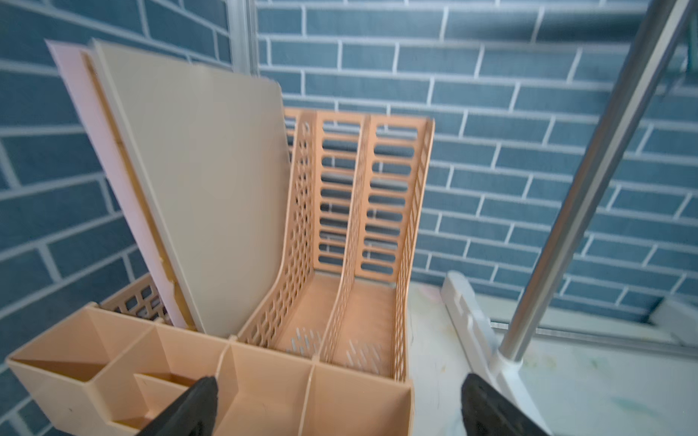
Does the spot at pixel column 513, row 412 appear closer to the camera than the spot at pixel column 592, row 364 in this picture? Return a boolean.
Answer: True
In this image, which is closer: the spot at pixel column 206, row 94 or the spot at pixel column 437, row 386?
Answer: The spot at pixel column 206, row 94.
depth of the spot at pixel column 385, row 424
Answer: 0.213 metres.
